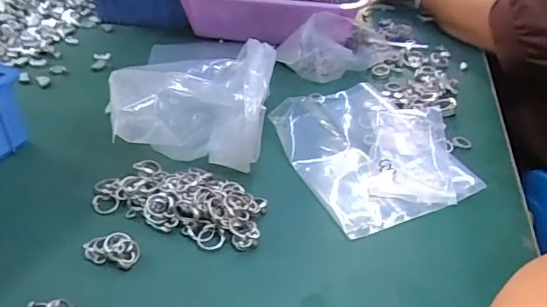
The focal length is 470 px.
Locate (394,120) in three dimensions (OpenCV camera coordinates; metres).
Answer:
(0.134, -0.037, 0.517)

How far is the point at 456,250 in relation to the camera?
1.295 feet

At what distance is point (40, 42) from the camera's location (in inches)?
28.80

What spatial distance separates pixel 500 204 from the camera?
42.8 cm

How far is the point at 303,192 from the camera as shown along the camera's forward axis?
0.458 meters

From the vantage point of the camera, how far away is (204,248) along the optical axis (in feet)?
1.309

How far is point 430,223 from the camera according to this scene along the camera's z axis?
418 mm

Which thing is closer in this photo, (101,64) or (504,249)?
(504,249)

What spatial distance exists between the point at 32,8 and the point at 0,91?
396 millimetres

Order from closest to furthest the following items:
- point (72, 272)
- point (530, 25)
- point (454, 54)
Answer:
point (72, 272), point (530, 25), point (454, 54)

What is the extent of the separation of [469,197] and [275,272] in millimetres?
199

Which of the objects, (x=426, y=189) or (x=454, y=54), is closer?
(x=426, y=189)

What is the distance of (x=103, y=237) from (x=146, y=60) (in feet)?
1.298

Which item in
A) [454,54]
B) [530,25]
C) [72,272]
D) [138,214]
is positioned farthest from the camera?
[454,54]

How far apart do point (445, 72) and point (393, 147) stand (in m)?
0.171

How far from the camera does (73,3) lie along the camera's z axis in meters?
0.865

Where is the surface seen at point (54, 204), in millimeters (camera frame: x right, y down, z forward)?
(-206, 48, 440)

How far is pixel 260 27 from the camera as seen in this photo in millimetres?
707

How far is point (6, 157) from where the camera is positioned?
0.505m

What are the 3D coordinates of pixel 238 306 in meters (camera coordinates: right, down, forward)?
(-0.027, 0.115, 0.350)

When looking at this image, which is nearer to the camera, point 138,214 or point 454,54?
point 138,214

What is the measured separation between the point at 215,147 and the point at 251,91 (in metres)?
0.076

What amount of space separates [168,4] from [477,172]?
547 mm
